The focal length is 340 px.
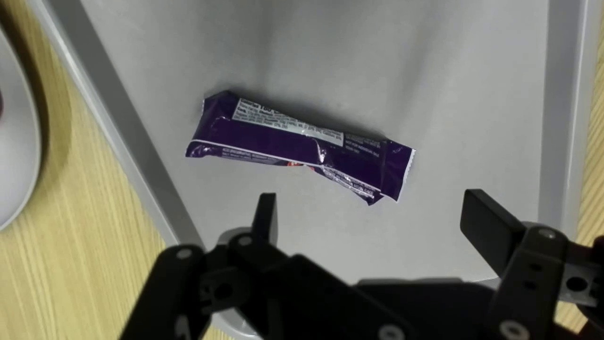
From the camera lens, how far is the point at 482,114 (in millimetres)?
234

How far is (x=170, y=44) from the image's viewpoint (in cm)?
21.3

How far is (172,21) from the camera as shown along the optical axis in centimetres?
20.7

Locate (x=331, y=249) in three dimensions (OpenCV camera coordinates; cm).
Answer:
(2.2, 6.9, 28.8)

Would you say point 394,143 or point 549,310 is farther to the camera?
point 394,143

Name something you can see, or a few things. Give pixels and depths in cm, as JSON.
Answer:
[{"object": "purple wrapped bar", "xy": [297, 142], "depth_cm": 21.0}]

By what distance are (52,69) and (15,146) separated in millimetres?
65

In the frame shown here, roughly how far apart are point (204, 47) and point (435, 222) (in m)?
0.214

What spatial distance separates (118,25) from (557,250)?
9.49 inches

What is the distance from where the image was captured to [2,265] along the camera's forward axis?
29.9cm

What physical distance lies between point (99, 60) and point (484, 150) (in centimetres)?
26.3

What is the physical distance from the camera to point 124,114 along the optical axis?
0.226 metres

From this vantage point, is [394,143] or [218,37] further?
[394,143]

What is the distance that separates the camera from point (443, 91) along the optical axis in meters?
0.227

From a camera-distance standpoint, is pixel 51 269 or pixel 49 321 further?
pixel 49 321

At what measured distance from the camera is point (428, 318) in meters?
0.080

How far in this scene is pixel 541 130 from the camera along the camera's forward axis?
0.239 metres

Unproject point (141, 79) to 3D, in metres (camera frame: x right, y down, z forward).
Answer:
(-0.106, -0.056, 0.223)
